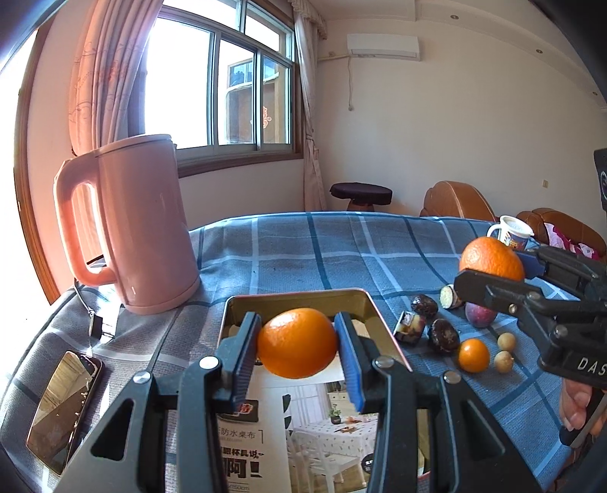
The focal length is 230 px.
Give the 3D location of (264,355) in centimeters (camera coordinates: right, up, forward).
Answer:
(-1.5, -4.5, 10.1)

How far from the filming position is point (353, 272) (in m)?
0.356

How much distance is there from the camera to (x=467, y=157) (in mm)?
1773

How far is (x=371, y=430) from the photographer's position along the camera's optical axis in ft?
0.459

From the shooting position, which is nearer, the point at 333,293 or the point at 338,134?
the point at 333,293

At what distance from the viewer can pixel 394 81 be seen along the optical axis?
175.5 centimetres

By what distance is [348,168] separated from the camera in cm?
240.8

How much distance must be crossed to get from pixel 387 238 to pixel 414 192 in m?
2.210

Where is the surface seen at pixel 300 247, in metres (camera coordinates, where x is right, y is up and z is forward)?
(0.006, 0.021, 0.394)

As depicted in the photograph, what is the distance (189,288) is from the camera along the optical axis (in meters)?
0.303

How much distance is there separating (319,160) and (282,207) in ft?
2.813

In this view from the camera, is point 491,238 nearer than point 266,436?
Yes

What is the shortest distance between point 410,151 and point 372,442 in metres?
2.570

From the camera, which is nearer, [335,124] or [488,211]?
[488,211]

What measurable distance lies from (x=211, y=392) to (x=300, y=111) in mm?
2491

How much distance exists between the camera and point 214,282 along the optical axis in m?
0.337

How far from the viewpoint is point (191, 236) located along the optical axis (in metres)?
0.412

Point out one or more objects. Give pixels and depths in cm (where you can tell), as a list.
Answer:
- phone [63, 408]
- pink kettle [137, 224]: 22.8 cm
- gold metal tray [370, 306]: 22.4 cm
- purple fruit [478, 315]: 21.6 cm
